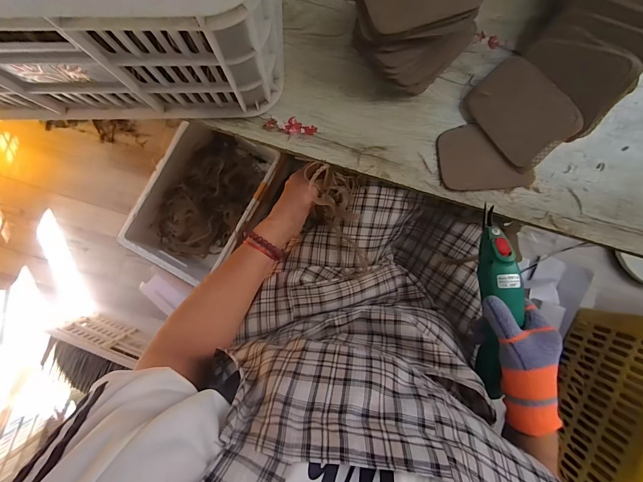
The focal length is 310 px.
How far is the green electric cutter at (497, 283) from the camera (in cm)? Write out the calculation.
Edges: (492, 207), (488, 395)
Real size parallel to the image plane ≈ 23.4 cm
Size in pixels = √((492 - 488)² + (395 - 207)²) = 188 px
Distance = focal length × real size / size in pixels = 310 × 23.4 / 188 = 38.6 cm
